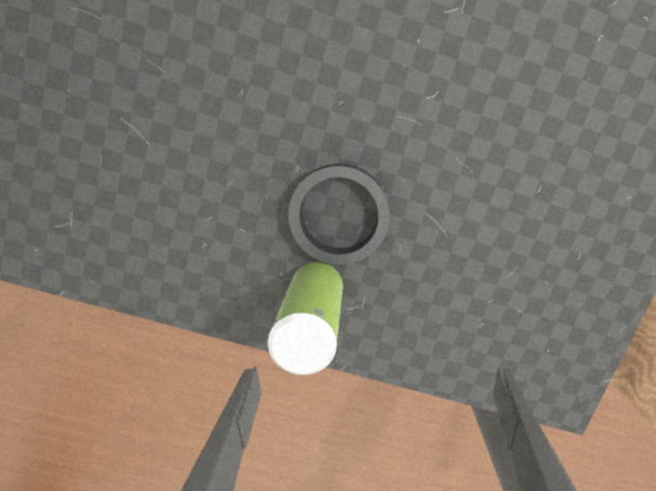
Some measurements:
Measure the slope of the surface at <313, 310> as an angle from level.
approx. 89°
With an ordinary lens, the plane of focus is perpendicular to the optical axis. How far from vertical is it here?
approx. 73°
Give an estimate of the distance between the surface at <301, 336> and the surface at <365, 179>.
approx. 6.3 inches
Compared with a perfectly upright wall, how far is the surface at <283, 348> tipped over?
approx. 90°
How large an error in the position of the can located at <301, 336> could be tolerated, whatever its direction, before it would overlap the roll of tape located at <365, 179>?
approx. 0.3 inches
